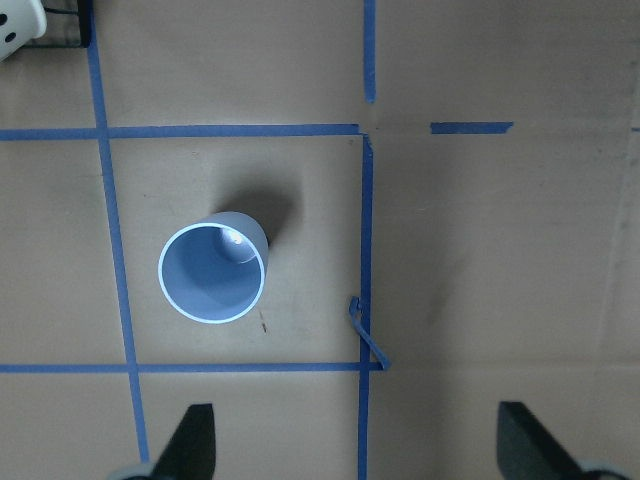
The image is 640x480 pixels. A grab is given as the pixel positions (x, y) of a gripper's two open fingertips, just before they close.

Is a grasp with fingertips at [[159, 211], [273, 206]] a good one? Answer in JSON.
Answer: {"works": false, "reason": "slips"}

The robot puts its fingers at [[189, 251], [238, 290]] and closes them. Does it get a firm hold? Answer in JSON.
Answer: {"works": false, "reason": "too_narrow"}

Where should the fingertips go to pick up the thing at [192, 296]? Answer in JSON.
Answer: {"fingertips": [[171, 230], [266, 294]]}

